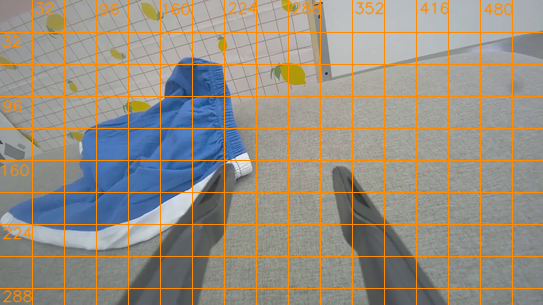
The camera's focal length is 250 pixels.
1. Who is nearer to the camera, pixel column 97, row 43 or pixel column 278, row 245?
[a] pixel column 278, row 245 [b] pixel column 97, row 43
[a]
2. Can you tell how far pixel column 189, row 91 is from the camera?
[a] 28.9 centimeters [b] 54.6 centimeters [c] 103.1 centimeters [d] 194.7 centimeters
[a]
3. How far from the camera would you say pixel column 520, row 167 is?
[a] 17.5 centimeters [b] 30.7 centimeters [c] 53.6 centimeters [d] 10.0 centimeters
[a]
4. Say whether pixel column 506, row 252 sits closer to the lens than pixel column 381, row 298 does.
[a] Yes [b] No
[b]
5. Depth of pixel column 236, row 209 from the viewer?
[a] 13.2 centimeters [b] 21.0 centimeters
[b]
